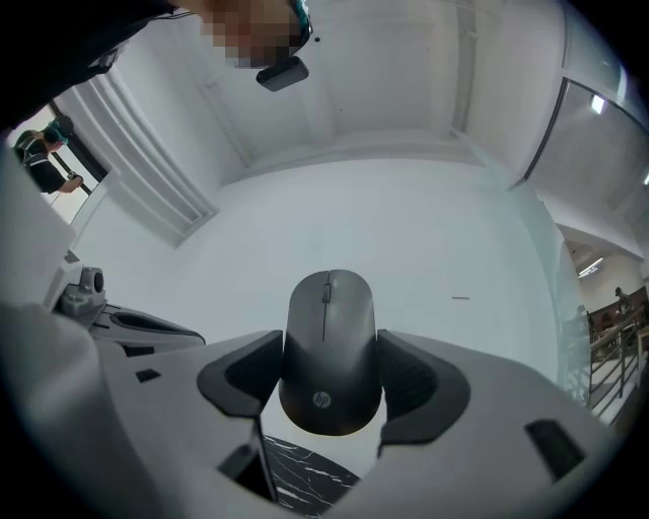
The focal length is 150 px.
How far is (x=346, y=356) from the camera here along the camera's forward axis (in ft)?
0.234

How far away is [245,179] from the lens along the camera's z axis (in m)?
1.442

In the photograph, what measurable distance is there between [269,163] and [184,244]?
1.437 meters

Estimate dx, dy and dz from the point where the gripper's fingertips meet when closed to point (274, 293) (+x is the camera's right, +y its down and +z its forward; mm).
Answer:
(-251, 122, 615)

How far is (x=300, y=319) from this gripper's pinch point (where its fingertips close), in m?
0.025

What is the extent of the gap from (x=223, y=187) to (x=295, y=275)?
1663mm

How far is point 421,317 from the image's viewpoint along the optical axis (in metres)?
0.518

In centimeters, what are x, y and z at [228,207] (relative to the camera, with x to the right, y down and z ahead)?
(-90.9, -47.0, 124.2)

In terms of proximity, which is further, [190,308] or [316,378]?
[190,308]

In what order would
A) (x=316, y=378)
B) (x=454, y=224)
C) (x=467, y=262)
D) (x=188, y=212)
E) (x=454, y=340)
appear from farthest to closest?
(x=188, y=212)
(x=454, y=224)
(x=467, y=262)
(x=454, y=340)
(x=316, y=378)

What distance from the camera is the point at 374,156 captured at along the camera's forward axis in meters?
1.447

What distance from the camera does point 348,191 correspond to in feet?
3.109

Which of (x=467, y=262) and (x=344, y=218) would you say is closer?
(x=467, y=262)

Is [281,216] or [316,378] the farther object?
[281,216]

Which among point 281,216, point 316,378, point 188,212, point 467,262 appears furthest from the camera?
point 188,212

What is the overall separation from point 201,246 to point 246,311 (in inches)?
32.87

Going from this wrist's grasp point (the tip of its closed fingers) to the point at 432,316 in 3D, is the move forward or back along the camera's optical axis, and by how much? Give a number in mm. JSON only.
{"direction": "forward", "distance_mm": 401}

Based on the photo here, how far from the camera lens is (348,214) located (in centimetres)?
84.9

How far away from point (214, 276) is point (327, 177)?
3.460 ft

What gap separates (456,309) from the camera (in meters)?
0.489

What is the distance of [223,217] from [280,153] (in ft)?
4.408

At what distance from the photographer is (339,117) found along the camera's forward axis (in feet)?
5.020

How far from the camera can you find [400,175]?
917 mm

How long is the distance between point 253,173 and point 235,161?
37.9cm

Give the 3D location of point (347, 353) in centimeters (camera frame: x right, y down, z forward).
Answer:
(1.1, 5.0, 7.2)

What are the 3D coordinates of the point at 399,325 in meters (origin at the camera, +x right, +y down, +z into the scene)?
(0.276, 0.261, 0.528)

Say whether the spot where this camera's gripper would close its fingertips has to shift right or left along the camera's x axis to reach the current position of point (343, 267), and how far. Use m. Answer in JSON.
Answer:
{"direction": "right", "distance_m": 0.083}
